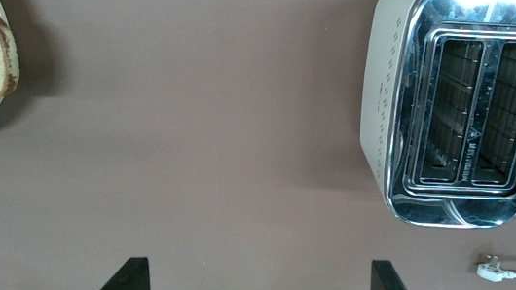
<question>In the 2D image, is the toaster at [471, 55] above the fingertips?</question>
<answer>Yes.</answer>
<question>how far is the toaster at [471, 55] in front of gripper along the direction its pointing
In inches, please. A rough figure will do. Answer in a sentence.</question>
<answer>In the gripper's forward direction, the gap from the tips to the toaster at [471, 55] measures 7in.</answer>
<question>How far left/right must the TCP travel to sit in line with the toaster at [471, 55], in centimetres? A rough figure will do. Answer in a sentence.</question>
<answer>To be in line with the toaster at [471, 55], the fingertips should slide 18cm right.</answer>
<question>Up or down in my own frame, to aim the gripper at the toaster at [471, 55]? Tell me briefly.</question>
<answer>You'd move up.</answer>
